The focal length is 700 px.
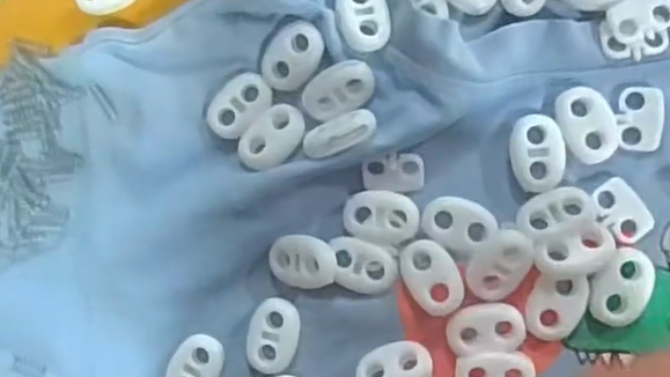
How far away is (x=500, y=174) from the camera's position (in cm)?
20.9

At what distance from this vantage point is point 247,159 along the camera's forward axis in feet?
0.685

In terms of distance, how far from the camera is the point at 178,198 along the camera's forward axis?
210 millimetres

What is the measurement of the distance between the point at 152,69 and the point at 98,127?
25 millimetres

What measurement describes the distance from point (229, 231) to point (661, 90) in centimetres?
13.2

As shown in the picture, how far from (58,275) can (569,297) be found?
6.14 inches

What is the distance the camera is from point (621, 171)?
0.667 feet

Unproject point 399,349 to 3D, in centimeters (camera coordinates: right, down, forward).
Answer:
(1.9, 4.7, 20.4)

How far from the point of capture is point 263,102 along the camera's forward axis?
212 mm

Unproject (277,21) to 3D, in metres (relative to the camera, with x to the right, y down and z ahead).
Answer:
(-0.017, -0.050, 0.209)

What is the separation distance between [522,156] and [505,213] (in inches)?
0.71

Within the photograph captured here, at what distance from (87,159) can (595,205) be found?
0.155 meters

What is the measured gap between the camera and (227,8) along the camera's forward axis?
21.0cm

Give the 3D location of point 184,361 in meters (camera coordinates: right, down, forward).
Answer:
(-0.046, 0.052, 0.213)

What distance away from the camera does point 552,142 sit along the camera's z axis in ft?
0.659

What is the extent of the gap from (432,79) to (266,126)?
51 millimetres

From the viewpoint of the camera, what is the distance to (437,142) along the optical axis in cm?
21.1

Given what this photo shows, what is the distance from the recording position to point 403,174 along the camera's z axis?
20.7 cm
